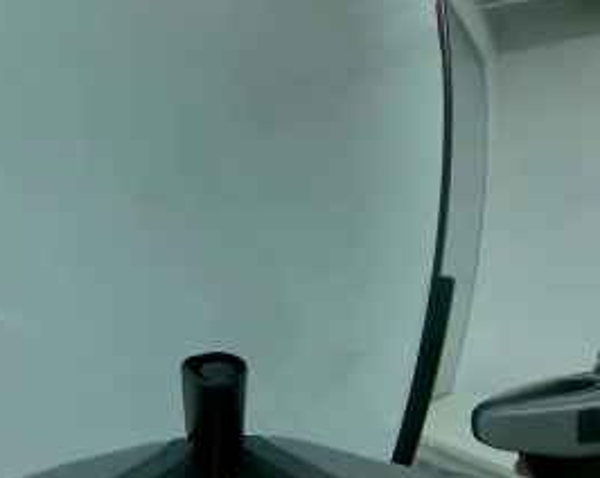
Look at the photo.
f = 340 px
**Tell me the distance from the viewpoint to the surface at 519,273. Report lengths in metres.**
roughly 1.578m

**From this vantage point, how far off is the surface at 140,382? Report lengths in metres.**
roughly 0.126m

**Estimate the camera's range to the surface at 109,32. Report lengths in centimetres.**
roughly 11.5cm

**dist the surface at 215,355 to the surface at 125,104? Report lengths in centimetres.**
roughly 10.4cm

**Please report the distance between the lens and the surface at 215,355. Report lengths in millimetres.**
roughly 105mm

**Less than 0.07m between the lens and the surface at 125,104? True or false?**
false

